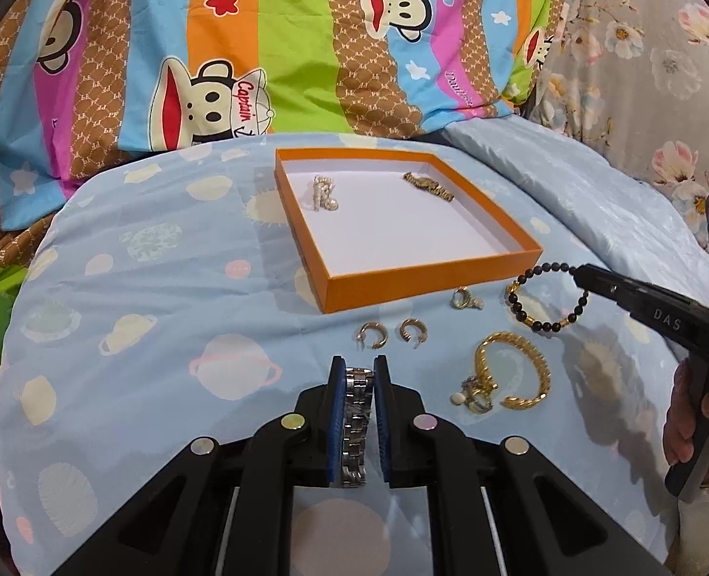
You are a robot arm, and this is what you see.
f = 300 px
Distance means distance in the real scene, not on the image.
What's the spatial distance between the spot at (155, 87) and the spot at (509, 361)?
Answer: 0.582 m
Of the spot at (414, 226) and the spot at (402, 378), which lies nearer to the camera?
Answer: the spot at (402, 378)
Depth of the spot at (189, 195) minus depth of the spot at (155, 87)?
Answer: -0.060 m
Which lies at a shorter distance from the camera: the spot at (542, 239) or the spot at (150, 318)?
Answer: the spot at (150, 318)
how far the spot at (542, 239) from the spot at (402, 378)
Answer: 0.279 m
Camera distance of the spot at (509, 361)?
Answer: 0.184 m
